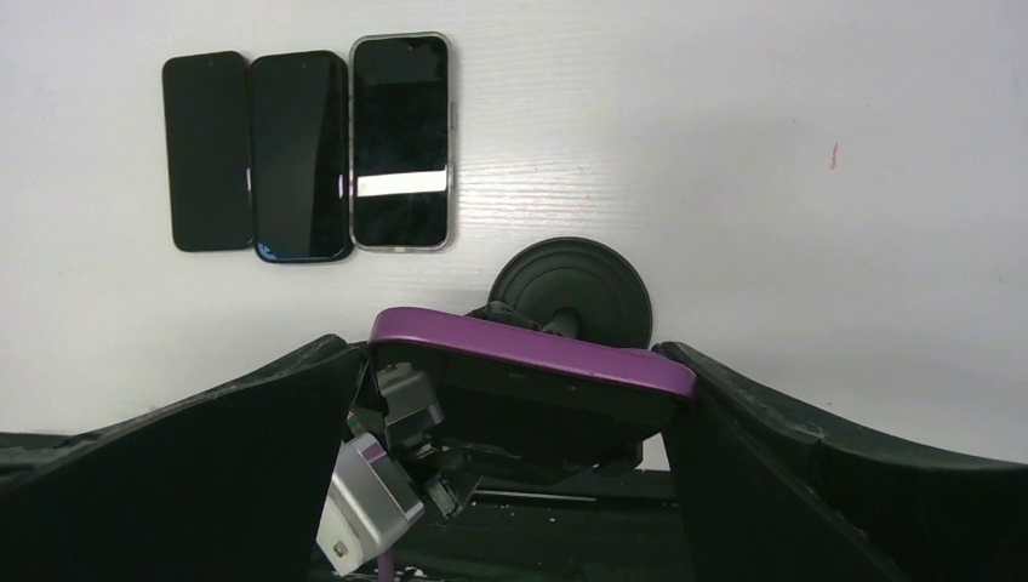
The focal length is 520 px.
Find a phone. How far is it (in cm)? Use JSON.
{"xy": [401, 166], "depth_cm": 36.9}
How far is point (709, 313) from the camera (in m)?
0.351
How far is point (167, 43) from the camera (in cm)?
40.1
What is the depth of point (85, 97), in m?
0.413
